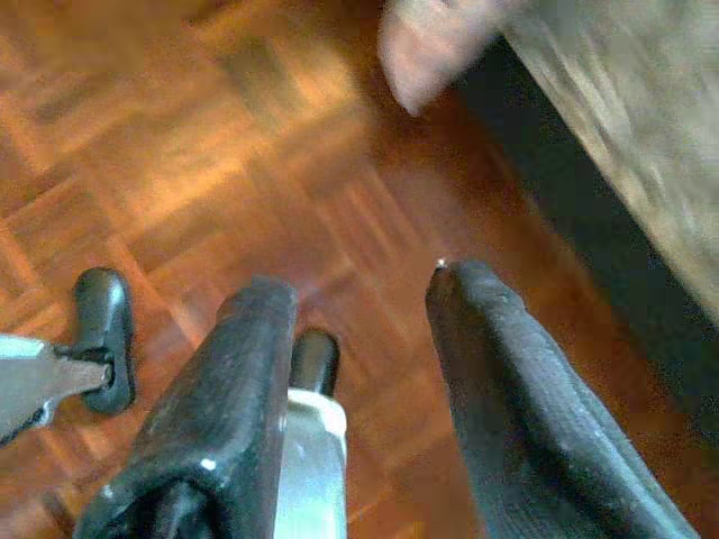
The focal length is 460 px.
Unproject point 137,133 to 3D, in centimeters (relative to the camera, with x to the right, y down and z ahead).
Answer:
(-32.2, -20.2, 67.4)

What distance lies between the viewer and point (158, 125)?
26.52 inches

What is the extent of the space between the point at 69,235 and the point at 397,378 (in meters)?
0.533

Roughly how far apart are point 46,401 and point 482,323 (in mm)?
523

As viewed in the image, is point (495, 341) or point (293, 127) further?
point (293, 127)

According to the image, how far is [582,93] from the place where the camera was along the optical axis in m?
0.427

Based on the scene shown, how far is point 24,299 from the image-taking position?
0.673 metres

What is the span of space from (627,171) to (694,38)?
137 millimetres

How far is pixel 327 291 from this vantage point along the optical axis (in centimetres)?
67.4

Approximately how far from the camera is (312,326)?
67.4cm

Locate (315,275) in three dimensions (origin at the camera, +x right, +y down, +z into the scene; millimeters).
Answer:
(-57, 11, 673)

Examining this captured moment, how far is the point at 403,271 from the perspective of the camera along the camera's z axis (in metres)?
0.675

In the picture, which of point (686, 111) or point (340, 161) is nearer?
point (686, 111)

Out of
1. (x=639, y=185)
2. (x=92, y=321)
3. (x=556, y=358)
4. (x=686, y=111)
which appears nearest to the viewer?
(x=556, y=358)

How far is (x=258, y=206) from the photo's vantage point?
670mm

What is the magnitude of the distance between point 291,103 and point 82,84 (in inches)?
12.41

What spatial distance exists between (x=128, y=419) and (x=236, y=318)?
0.699 m

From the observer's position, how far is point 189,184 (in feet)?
2.201

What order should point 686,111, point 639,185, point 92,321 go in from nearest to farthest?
point 686,111 → point 639,185 → point 92,321

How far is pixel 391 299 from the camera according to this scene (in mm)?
676

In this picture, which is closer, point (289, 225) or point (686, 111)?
point (686, 111)

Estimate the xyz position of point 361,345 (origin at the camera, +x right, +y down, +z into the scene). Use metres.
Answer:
(0.011, 0.115, 0.677)

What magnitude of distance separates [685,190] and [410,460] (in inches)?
19.55
